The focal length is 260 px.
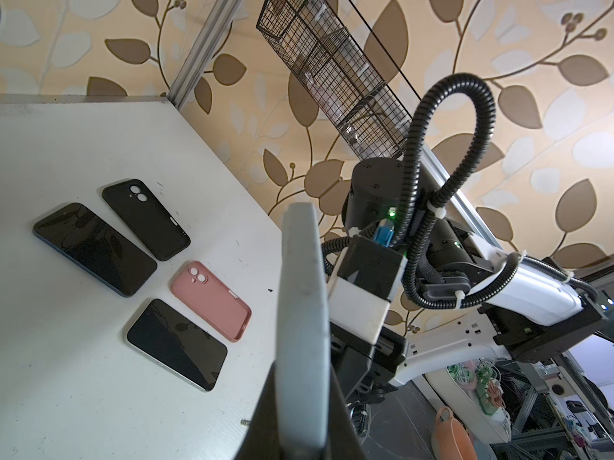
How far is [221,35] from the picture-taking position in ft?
2.145

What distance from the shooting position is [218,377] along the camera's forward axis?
0.402 metres

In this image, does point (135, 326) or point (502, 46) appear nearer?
point (135, 326)

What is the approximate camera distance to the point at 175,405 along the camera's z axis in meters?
0.342

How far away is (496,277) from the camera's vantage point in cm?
29.0

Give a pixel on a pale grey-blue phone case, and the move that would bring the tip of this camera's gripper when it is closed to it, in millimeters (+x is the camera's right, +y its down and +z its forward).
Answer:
(301, 278), offset (1, -39, -29)

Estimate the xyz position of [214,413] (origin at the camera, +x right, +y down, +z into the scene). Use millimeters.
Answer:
(-136, 250, 371)

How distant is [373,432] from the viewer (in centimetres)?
58.0

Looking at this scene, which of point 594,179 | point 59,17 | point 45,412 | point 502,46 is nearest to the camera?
point 45,412

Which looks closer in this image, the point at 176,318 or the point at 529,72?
the point at 176,318

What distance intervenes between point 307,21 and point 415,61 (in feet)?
0.815

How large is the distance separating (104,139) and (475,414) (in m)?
1.181

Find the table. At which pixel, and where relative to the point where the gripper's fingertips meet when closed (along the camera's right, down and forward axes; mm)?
(13, 359), offset (-306, 76, 168)

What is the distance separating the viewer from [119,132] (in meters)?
0.513

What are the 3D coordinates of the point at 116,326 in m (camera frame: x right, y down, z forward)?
(-0.259, 0.123, 0.342)

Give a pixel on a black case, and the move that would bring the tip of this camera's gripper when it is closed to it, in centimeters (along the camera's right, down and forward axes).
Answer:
(146, 219), offset (-28.3, -6.9, 35.5)

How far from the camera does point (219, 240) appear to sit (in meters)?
0.552

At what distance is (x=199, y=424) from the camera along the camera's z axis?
352mm

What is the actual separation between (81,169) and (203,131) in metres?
0.402

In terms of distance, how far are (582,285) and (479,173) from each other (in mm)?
327

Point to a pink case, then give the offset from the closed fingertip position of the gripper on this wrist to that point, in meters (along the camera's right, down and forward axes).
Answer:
(213, 299), offset (-0.168, 0.068, 0.369)
